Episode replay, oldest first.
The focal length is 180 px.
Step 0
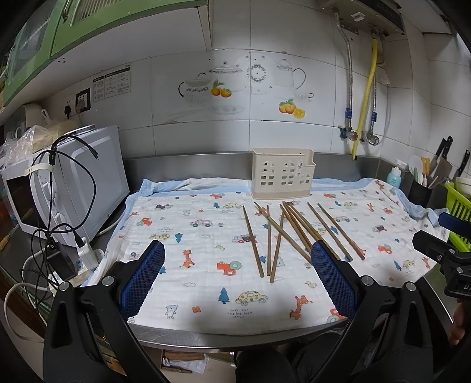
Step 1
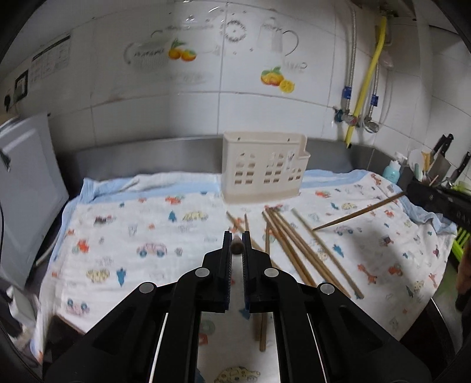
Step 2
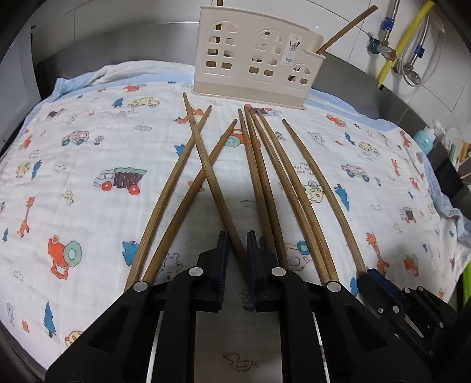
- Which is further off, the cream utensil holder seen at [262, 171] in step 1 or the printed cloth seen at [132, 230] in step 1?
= cream utensil holder
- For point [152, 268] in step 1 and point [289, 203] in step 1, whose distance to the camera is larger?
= point [289, 203] in step 1
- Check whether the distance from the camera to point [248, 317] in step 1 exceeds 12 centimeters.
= Yep
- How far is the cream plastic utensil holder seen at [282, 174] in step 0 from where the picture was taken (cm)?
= 50.7
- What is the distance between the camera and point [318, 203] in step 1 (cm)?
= 41.7
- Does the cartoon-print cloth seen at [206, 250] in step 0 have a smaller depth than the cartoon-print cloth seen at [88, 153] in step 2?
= Nope
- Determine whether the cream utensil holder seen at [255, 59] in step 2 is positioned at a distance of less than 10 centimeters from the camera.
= Nope
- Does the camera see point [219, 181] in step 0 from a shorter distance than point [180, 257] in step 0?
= Nope
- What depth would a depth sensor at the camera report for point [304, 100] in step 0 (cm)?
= 54.9
